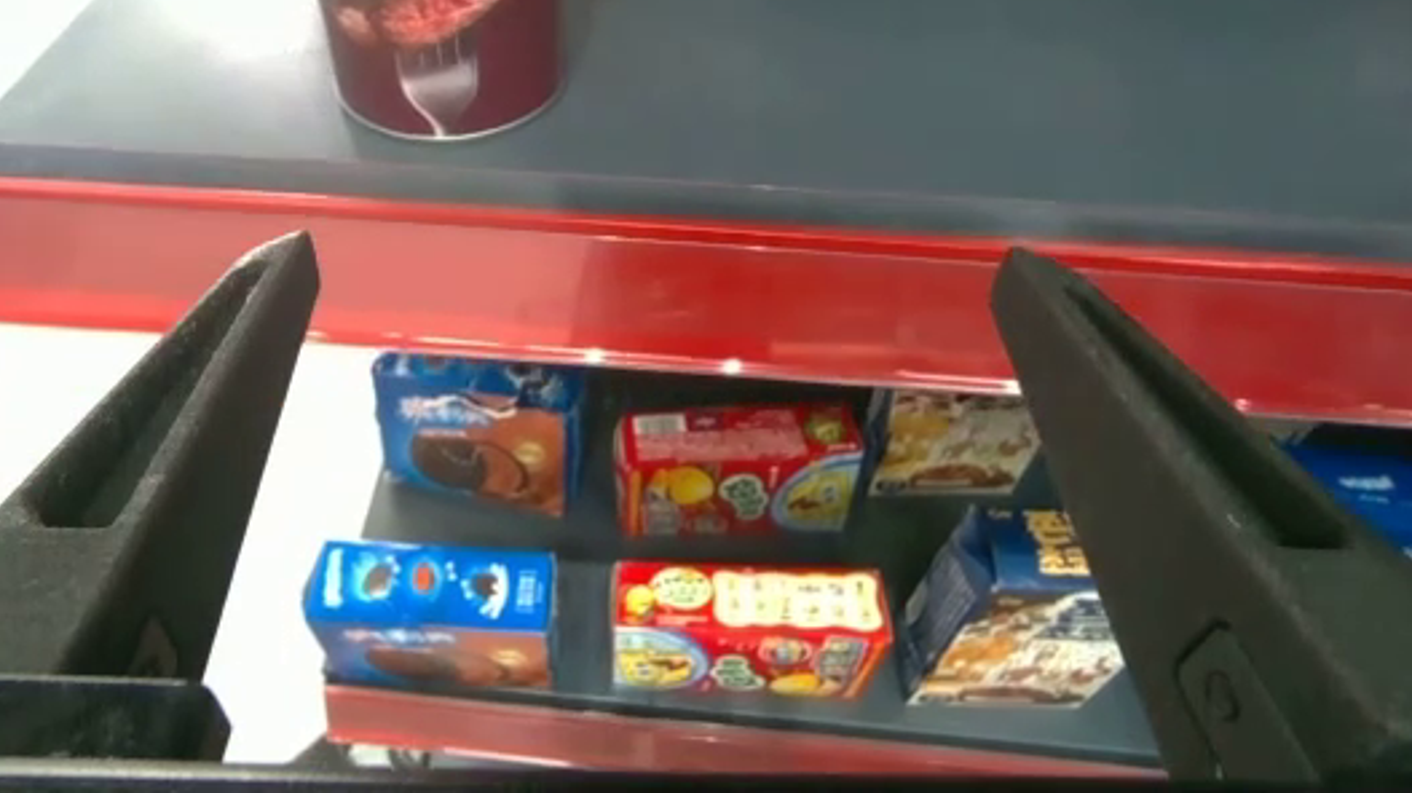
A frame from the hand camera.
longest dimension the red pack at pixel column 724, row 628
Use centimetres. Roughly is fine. 15 centimeters
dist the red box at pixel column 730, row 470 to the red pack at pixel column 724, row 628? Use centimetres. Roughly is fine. 11 centimeters
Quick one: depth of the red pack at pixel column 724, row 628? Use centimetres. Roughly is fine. 49 centimeters
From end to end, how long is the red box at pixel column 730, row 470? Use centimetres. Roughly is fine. 16 centimeters
